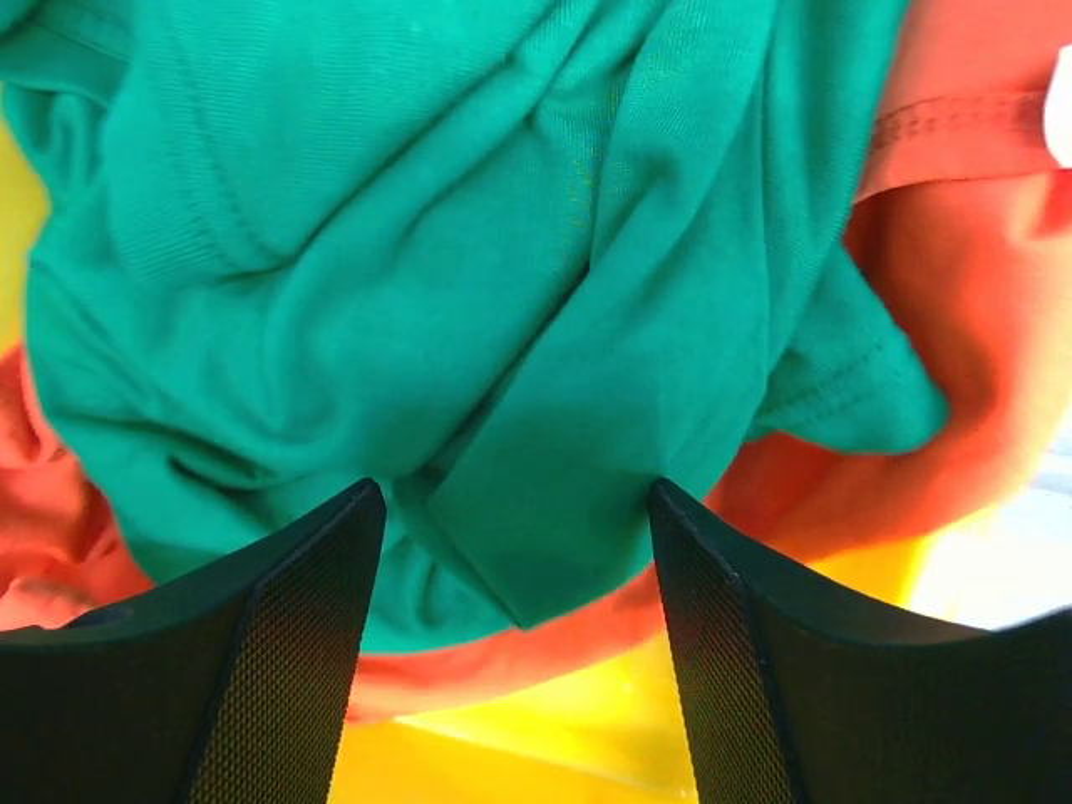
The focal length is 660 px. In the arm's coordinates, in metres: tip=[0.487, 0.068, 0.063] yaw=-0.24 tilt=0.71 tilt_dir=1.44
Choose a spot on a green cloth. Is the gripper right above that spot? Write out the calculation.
Green cloth: at (505, 260)
Where the gripper would land: (512, 492)
Offset right in the image ≈ 0.003 m
Offset up in the image ≈ 0.049 m
Image right, in the arm's axes = (cos(yaw), sin(yaw)) = (cos(-0.24), sin(-0.24)) = (0.971, -0.238)
Image up, in the arm's axes = (-sin(yaw), cos(yaw)) = (0.238, 0.971)
Move = offset right × image right + offset up × image up = 0.003 × (0.971, -0.238) + 0.049 × (0.238, 0.971) = (0.015, 0.047) m
Goal = tip + move = (0.487, 0.068) + (0.015, 0.047) = (0.502, 0.115) m
Length of the move = √(0.015² + 0.047²) = 0.049 m
Lined up (within 0.02 m)? 0.049 ≥ 0.02, so no
